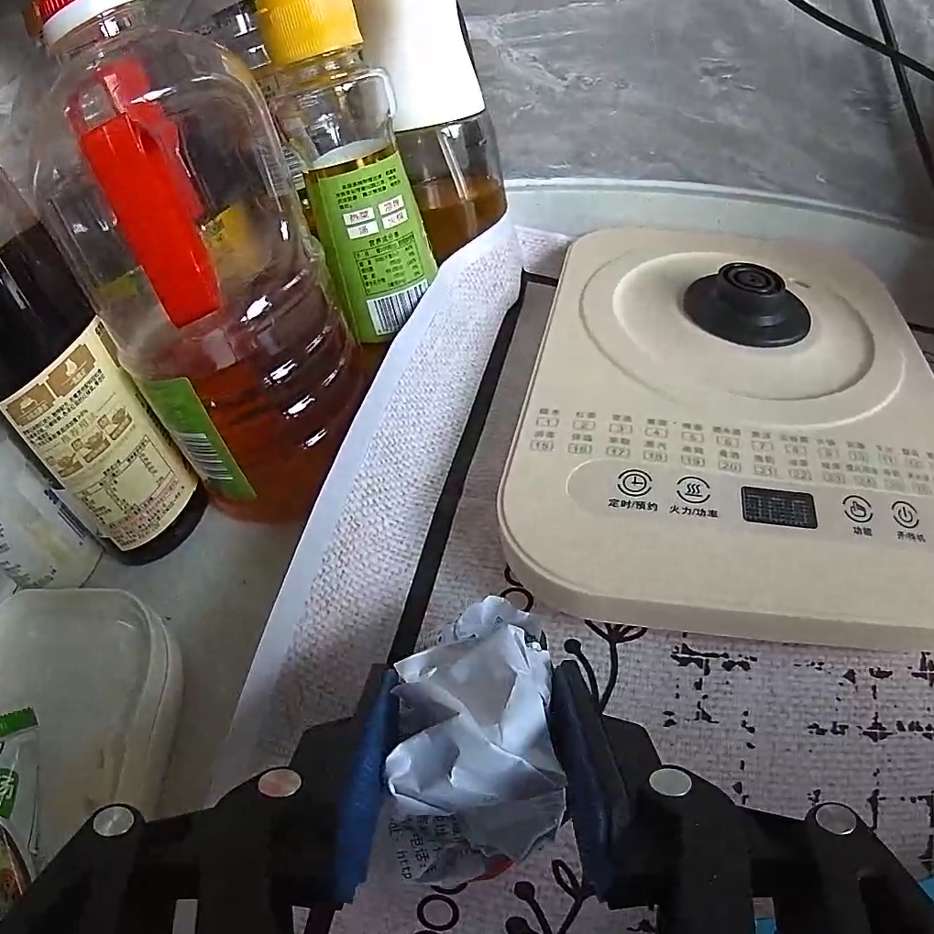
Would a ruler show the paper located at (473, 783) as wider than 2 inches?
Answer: nope
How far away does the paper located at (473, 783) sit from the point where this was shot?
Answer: 3.8 inches
